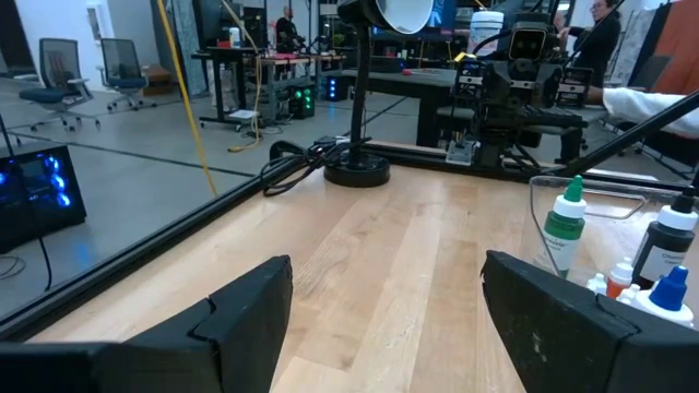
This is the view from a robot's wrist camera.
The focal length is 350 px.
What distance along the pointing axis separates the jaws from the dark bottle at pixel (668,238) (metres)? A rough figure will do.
Depth-wise, along the approach, the dark bottle at pixel (668,238) lies in front of the fingers by 0.21 meters.

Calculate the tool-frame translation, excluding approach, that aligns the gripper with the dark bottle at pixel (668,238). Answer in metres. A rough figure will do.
The in-plane displacement from the gripper axis to the dark bottle at pixel (668,238) amounts to 0.30 meters right and 0.10 meters down.

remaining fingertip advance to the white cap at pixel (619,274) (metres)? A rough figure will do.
In the gripper's forward direction, the gap from the tips to the white cap at pixel (619,274) measures 0.20 meters.

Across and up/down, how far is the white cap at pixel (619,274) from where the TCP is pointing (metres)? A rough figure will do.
The alignment correction needed for the white cap at pixel (619,274) in the tool frame is 0.25 meters right and 0.13 meters down.

